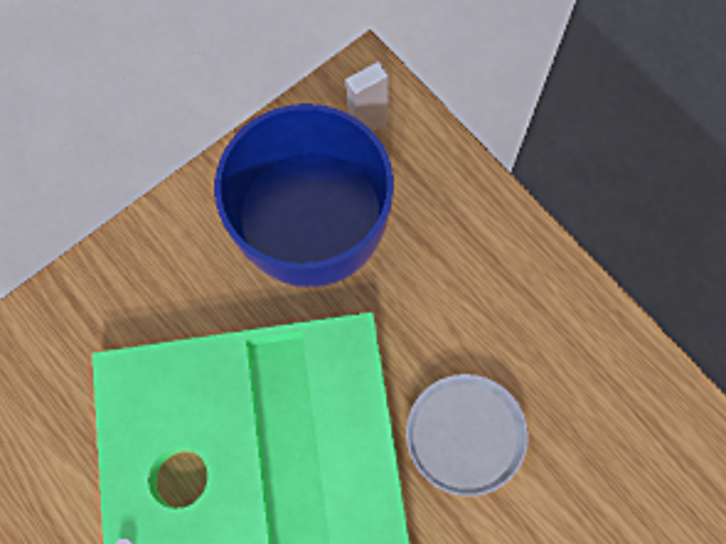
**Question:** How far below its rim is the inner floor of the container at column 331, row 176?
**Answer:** 1.7 inches

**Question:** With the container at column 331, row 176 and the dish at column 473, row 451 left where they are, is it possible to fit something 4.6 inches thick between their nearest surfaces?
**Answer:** no

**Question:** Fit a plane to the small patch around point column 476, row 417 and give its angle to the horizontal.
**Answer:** 0 deg

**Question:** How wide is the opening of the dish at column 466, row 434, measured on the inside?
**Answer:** 2.5 inches

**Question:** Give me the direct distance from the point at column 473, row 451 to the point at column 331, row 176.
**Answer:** 7.3 inches

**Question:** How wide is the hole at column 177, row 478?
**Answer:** 1.3 inches

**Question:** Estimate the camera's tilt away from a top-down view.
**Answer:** 19 deg

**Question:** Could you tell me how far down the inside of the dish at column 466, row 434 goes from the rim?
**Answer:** 0.3 inches

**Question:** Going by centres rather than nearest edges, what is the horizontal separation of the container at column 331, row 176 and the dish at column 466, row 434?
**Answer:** 6.3 inches

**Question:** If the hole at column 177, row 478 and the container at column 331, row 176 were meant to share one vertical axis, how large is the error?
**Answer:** 6.7 inches

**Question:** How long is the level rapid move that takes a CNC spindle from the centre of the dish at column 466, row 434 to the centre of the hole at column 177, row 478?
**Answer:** 6.2 inches

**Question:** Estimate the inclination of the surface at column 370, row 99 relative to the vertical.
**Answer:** 1 deg

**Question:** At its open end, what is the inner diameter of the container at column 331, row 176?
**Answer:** 3.6 inches

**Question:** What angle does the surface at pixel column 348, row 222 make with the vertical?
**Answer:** 90 deg

